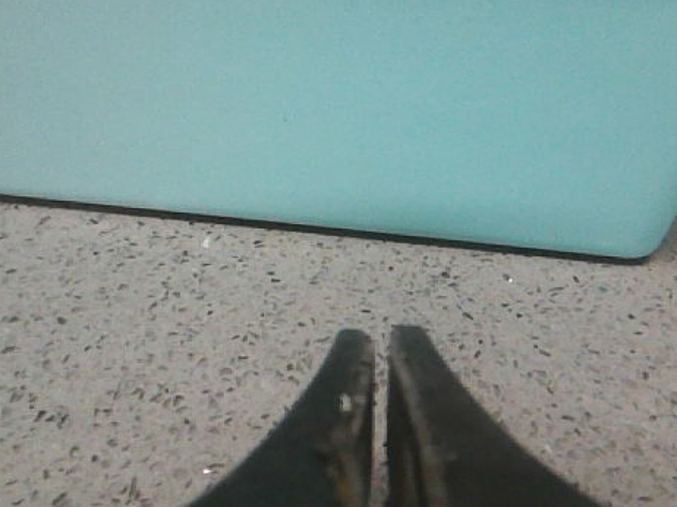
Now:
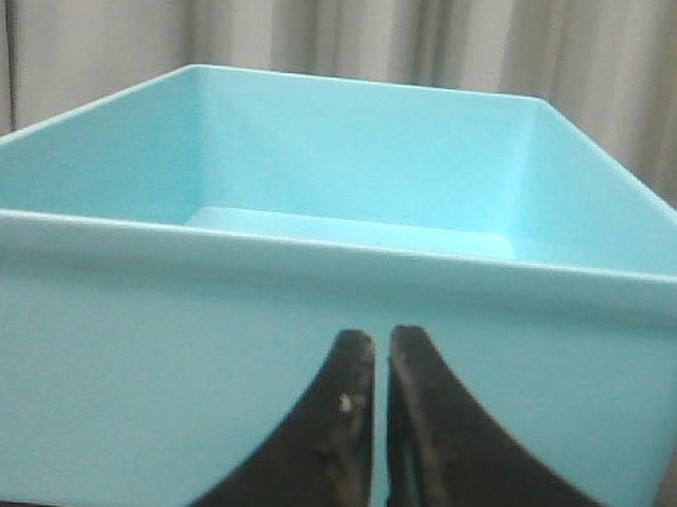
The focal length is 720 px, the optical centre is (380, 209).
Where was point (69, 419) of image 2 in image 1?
[34, 98]
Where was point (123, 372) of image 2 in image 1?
[87, 41]
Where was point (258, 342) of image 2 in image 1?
[242, 2]
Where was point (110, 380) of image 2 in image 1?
[73, 50]
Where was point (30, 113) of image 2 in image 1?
out of view
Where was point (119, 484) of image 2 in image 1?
[102, 173]
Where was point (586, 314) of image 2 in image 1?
out of view
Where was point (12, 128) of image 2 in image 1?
out of view
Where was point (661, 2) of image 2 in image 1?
out of view
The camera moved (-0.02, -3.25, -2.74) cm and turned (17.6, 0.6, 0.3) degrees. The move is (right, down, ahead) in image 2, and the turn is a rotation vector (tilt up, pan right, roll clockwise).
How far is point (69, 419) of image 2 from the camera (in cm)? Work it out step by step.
Match in image 1: (34, 98)
Lens distortion: small
Without the rotation = (34, 98) rotated by (-17.6, -0.6, -0.3) degrees = (24, 323)
Shift in y = 323 - 419 = -96 px
Pixels from centre = 323 - 209 = 114 px
Depth = (focal length * move down - pixels from centre * move ahead) / shift = (720 * (-3.25) - 114 * (-2.74)) / (-96) = (-2340 - (-312.36)) / (-96) = -2027.64 / (-96) = 21.1 cm
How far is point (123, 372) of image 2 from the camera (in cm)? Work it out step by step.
Match in image 1: (87, 41)
Lens distortion: small
Without the rotation = (87, 41) rotated by (-17.6, -0.6, -0.3) degrees = (85, 267)
Shift in y = 267 - 372 = -105 px
Pixels from centre = 267 - 209 = 58 px
Depth = (focal length * move down - pixels from centre * move ahead) / shift = (720 * (-3.25) - 58 * (-2.74)) / (-105) = (-2340 - (-158.92)) / (-105) = -2181.08 / (-105) = 20.8 cm
